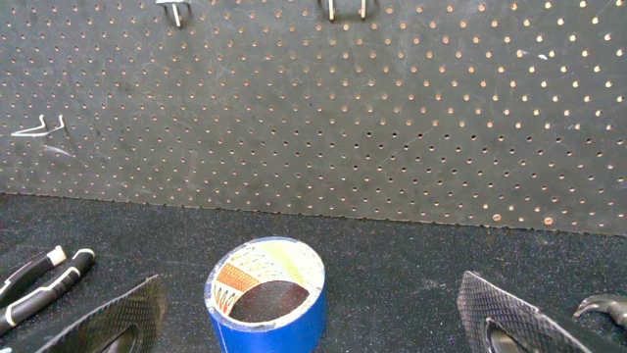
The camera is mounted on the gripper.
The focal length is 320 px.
1. Give the depth of the tape roll at <266, 293> relative to the camera. (Unit: m) Digits only.
0.293
2. Camera-wise, the spot at pixel <174, 212> or the spot at pixel <576, 260>, which is closer?
spot at pixel <576, 260>
3. what depth is the spot at pixel <88, 26> at
(Unit: m) Digits only.
0.341
4. Farther one, the spot at pixel <83, 291> or the spot at pixel <266, 194>?
spot at pixel <266, 194>
5. For this image, determine the depth of the spot at pixel <548, 289>. (Unit: m) Digits only.
0.281
6. What is the depth value of the spot at pixel <506, 111>? (Unit: m) Digits only.
0.301
7. how far apart the spot at pixel <548, 289> and the spot at pixel <266, 194>
(Unit: m) Digits only.
0.296
8. Using depth, how far is the spot at pixel <88, 26> from the tape roll at <266, 293>? (Unit: m) Digits only.
0.337
